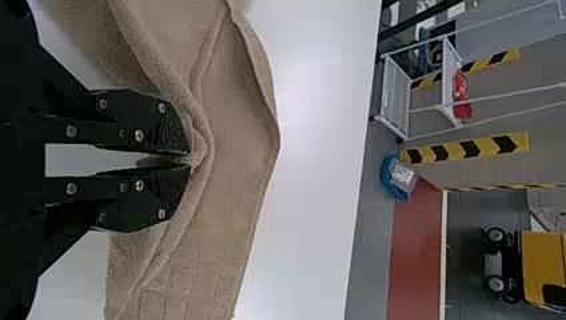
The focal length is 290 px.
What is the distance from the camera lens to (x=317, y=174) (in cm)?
46.8

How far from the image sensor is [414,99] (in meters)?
2.346

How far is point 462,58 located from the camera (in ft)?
7.045

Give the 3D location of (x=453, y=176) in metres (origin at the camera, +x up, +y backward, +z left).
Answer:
(-0.144, -2.313, -1.331)

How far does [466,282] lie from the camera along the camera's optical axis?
2.880 metres

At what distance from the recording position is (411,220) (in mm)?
2284

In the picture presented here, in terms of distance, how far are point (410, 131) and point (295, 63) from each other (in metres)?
1.992

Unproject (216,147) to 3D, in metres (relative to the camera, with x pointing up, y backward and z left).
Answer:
(0.014, -0.355, 0.086)

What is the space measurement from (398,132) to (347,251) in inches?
73.07

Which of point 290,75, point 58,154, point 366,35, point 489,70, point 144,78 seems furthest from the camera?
point 489,70

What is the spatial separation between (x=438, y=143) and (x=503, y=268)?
228.9cm

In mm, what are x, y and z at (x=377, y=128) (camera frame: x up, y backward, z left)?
(220, -2110, -654)

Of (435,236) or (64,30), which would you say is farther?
(435,236)

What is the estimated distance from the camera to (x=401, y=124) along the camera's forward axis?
2.196m

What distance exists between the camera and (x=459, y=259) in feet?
9.289

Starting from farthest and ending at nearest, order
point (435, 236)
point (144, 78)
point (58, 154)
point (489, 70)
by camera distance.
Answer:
1. point (435, 236)
2. point (489, 70)
3. point (144, 78)
4. point (58, 154)

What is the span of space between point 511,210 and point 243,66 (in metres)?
5.439

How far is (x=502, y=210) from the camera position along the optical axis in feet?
13.323

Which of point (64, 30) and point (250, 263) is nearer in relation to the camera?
point (64, 30)

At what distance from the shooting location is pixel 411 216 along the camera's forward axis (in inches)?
90.23

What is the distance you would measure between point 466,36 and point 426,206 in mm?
1372

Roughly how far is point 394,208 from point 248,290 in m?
1.969

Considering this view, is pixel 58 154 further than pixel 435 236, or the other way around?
pixel 435 236
